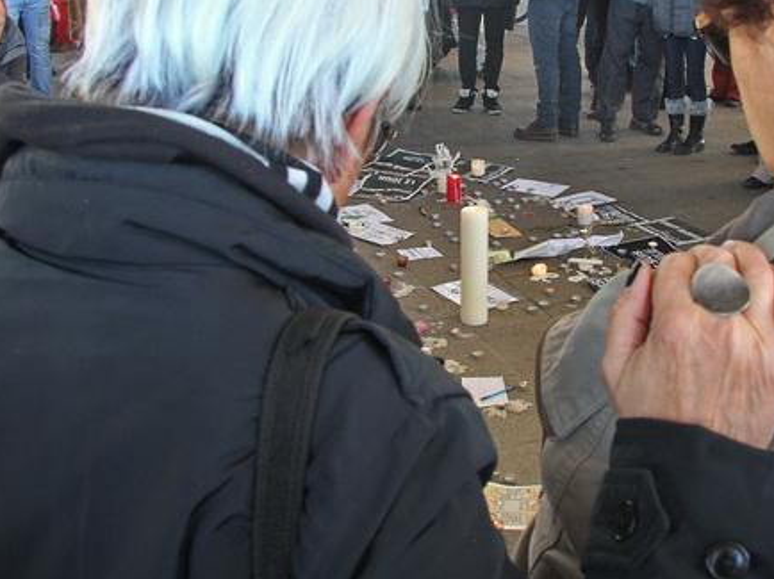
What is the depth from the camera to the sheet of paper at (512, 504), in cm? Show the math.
Edge pixels: (484, 494), (540, 494)
Actual span across the view ≈ 17.8 cm
Span in the image = 540 − 484 = 56 px
Focal length ≈ 980 px
Distance = focal length × actual span ÷ span in the image = 980 × 17.8 ÷ 56 = 311.5 cm
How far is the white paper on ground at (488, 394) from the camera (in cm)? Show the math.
Edge pixels: (464, 388), (508, 389)
Actual span across the view ≈ 17.3 cm
Span in the image = √((508 − 464)² + (389 − 388)²) = 44 px
Distance = focal length × actual span ÷ span in the image = 980 × 17.3 ÷ 44 = 385.3 cm
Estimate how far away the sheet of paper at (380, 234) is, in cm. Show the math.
Edge pixels: (347, 229), (413, 235)
Actual span across the view ≈ 37.3 cm
Span in the image = √((413 − 347)² + (235 − 229)²) = 66 px
Distance = focal length × actual span ÷ span in the image = 980 × 37.3 ÷ 66 = 553.8 cm
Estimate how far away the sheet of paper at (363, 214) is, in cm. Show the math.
Edge pixels: (339, 216), (393, 219)
Actual span across the view ≈ 32.6 cm
Span in the image = √((393 − 339)² + (219 − 216)²) = 54 px
Distance = focal length × actual span ÷ span in the image = 980 × 32.6 ÷ 54 = 591.6 cm
